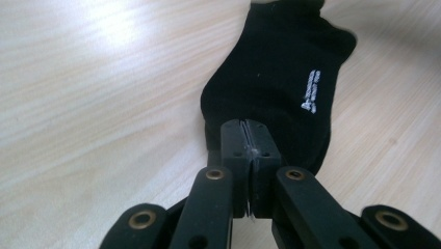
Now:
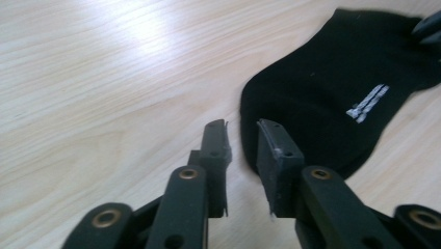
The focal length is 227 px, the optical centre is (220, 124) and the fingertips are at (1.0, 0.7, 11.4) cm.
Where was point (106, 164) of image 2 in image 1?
[74, 213]
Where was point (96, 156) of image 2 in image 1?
[60, 203]
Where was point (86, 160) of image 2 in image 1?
[48, 209]
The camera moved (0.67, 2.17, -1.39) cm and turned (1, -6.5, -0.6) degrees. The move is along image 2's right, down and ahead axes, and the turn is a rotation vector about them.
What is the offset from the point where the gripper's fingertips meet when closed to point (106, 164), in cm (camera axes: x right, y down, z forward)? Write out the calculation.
Same point in image 1: (74, 213)
Lens distortion: small
With the camera's turn undone = (74, 213) rotated by (-1, 6.5, 0.6) degrees = (106, 211)
Parallax in y = 211 - 164 = 47 px
Pixels from centre = 211 - 124 = 87 px
Depth = (focal length × move down - pixels from centre × move ahead) / parallax = (227 × 2.17 - 87 × (-1.39)) / 47 = (492.59 - (-120.93)) / 47 = 613.52 / 47 = 13.1 cm
Right of the camera = (x - centre x) × depth / focal length = (106 - 220) × 13.1 / 227 = -6.6 cm
Down from the camera = (y - centre y) × depth / focal length = (164 - 124) × 13.1 / 227 = 2.3 cm
Offset = (right, down, depth) - fingertips = (-6.6, 2.3, 13.1) - (1.0, 0.7, 11.4) = (-7.6, 1.6, 1.7) cm
Between the fingers? no
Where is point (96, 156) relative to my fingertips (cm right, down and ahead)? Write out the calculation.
Same point in image 1: (60, 203)
Lens distortion: small
With the camera's turn undone = (60, 203) rotated by (-1, 6.5, 0.6) degrees = (94, 200)
Parallax in y = 200 - 156 = 44 px
Pixels from centre = 200 - 124 = 76 px
Depth = (focal length × move down - pixels from centre × move ahead) / parallax = (227 × 2.17 - 76 × (-1.39)) / 44 = (492.59 - (-105.64)) / 44 = 598.23 / 44 = 13.6 cm
Right of the camera = (x - centre x) × depth / focal length = (96 - 220) × 13.6 / 227 = -7.4 cm
Down from the camera = (y - centre y) × depth / focal length = (156 - 124) × 13.6 / 227 = 1.9 cm
Offset = (right, down, depth) - fingertips = (-7.4, 1.9, 13.6) - (1.0, 0.7, 11.4) = (-8.4, 1.2, 2.2) cm
Between the fingers? no
